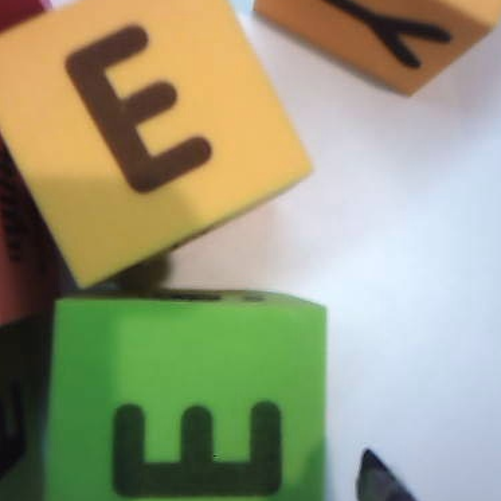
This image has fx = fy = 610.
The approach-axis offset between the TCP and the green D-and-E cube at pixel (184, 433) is 0.015 m.
